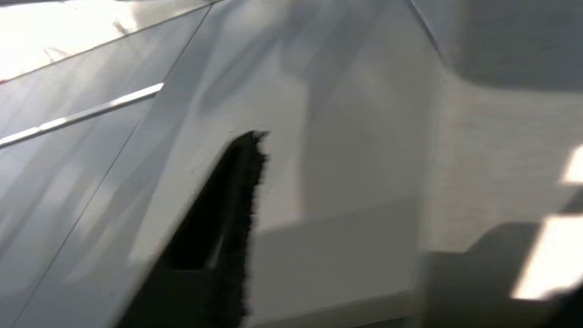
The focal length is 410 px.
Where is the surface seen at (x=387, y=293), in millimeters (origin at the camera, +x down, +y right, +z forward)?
(63, 47, 197)

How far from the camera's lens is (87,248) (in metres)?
0.310

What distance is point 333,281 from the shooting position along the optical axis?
0.213 m

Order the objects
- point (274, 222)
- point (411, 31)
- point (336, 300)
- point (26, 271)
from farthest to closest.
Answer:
point (411, 31) → point (26, 271) → point (274, 222) → point (336, 300)

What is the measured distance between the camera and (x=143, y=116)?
47.9 cm

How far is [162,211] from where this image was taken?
315 mm

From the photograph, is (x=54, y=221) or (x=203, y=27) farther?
(x=203, y=27)

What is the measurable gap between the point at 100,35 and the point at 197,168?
2.283 ft

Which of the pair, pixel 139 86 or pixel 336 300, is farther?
pixel 139 86

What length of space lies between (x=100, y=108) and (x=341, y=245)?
0.446m

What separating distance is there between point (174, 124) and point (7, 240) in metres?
0.175

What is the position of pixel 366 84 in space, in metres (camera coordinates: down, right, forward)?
(-0.070, 0.066, 0.356)

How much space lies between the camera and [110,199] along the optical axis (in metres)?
0.355

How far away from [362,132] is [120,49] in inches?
25.42

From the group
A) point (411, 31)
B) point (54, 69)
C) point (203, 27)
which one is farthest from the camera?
point (54, 69)

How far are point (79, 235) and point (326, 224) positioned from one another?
0.204 metres

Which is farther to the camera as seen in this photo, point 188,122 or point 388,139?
point 188,122

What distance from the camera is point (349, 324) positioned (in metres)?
0.194

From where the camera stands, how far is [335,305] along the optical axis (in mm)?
202

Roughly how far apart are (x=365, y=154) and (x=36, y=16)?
0.870 meters

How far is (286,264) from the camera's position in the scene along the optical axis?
23.3 centimetres

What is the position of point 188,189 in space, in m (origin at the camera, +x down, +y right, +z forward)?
(0.019, -0.080, 0.326)

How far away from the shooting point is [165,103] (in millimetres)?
486
